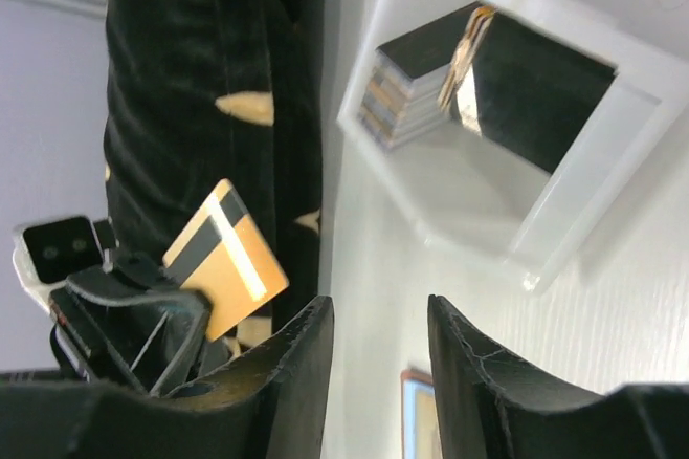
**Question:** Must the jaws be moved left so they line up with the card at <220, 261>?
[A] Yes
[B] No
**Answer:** A

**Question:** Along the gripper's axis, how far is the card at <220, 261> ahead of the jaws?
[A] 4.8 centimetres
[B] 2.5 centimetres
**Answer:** A

